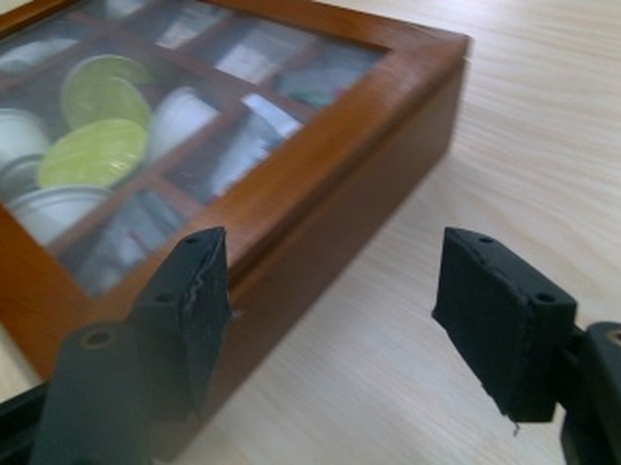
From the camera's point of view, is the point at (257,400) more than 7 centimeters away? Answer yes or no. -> yes
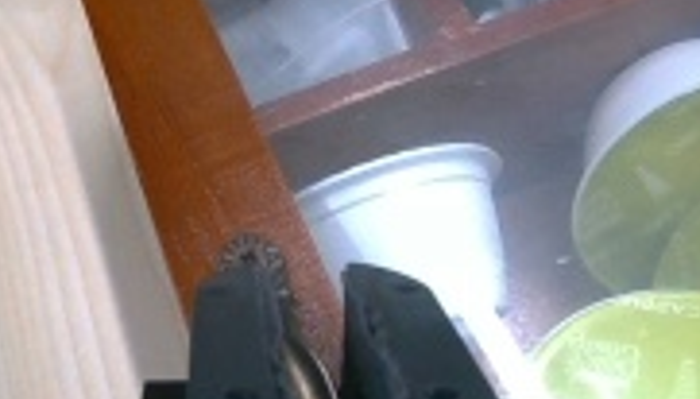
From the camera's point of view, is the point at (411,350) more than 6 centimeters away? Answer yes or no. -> yes
